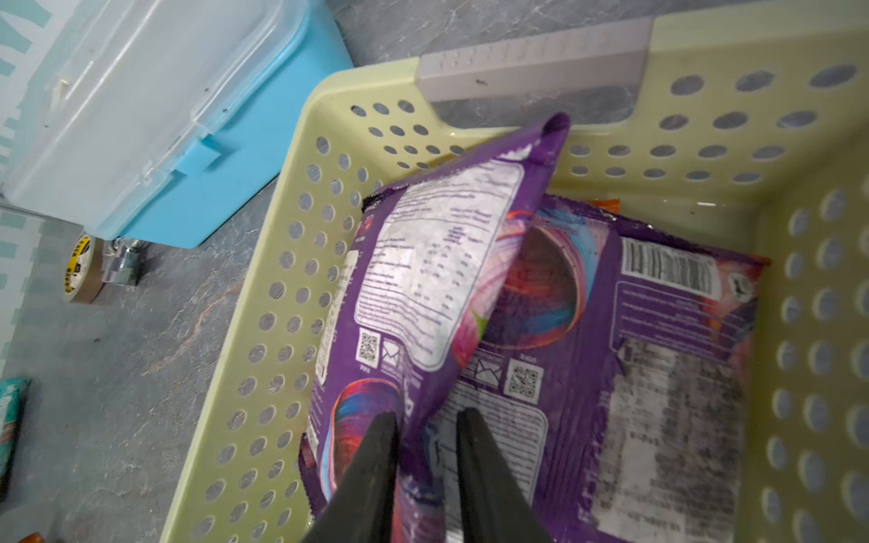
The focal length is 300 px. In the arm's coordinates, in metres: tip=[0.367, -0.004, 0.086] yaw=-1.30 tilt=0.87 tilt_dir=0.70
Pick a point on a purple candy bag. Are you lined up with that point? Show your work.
Purple candy bag: pixel (437, 263)
Spot straight below the gripper: (429, 436)
Error right in the image ≈ 0.008 m
Error up in the image ≈ 0.049 m
Image right, in the arm's axes = (cos(yaw), sin(yaw)) = (cos(-1.30), sin(-1.30)) = (0.267, -0.964)
Image up, in the arm's axes = (-sin(yaw), cos(yaw)) = (0.964, 0.267)
Move = error right * image right + error up * image up = 0.008 * (0.267, -0.964) + 0.049 * (0.964, 0.267) = (0.049, 0.005) m
New position = tip + move = (0.367, -0.004) + (0.049, 0.005) = (0.416, 0.001) m
Length of the move = sqrt(0.049^2 + 0.005^2) = 0.049 m
Lined up (within 0.02 m)? 0.049 >= 0.02, so no
